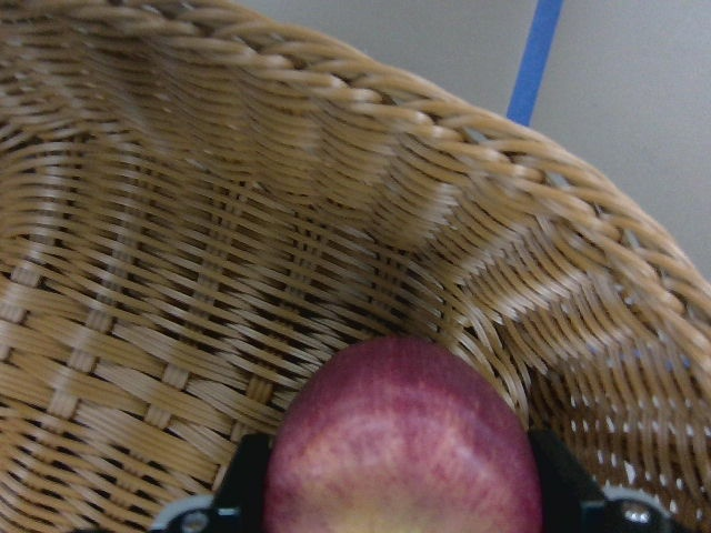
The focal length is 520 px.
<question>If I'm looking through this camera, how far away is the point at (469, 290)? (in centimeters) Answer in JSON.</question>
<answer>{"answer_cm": 19.5}</answer>
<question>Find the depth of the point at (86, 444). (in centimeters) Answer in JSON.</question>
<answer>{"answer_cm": 19.2}</answer>
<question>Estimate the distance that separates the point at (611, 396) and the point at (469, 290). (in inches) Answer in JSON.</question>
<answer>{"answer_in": 2.3}</answer>
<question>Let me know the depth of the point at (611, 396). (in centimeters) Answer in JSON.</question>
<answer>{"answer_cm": 17.0}</answer>
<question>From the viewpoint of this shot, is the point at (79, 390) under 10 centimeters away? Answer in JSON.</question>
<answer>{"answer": false}</answer>
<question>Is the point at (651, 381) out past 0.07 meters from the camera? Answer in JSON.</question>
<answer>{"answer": true}</answer>
